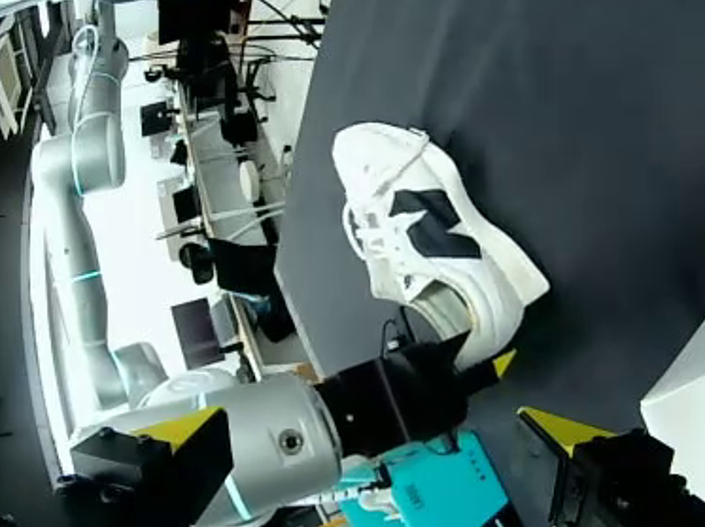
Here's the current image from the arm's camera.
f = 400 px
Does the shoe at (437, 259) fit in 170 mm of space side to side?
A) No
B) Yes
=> B) Yes
